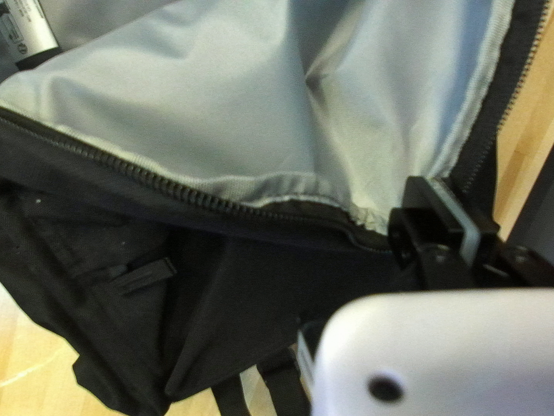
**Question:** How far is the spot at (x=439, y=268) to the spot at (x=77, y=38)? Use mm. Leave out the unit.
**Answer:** 230

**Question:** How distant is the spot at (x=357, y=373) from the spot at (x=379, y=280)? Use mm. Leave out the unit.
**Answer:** 144

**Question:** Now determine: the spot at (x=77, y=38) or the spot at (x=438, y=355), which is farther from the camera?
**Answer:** spot at (x=77, y=38)

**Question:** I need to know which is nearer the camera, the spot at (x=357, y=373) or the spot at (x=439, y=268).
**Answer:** spot at (x=357, y=373)

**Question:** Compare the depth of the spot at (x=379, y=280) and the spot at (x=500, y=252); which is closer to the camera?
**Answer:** spot at (x=500, y=252)

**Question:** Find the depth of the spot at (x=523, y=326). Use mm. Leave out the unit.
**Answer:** 80

